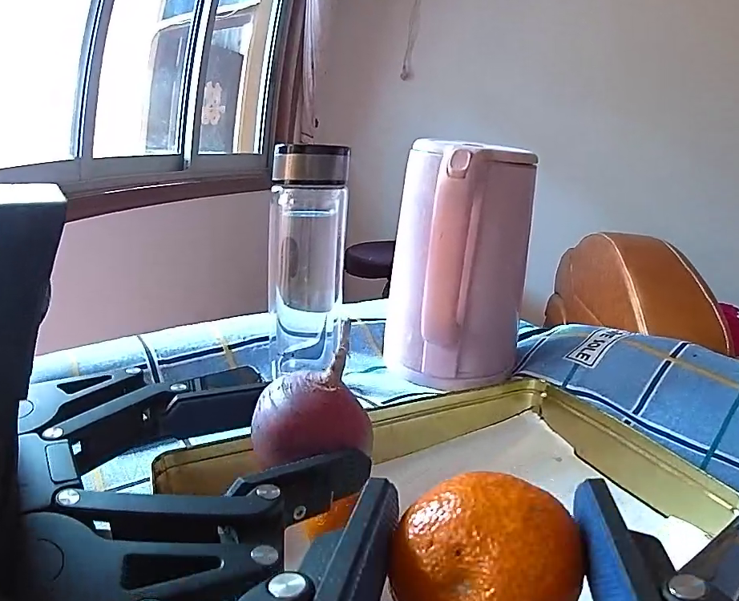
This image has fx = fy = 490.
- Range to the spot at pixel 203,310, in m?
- I'd say 1.729 m.
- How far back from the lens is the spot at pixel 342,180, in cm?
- Estimated at 38.9 cm.
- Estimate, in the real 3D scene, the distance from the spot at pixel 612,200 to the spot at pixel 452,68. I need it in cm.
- ~105.8 cm
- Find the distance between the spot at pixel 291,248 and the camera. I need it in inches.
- About 15.5 in.
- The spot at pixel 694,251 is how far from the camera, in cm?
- Its depth is about 211.8 cm.
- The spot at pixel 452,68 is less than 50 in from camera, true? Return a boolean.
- False
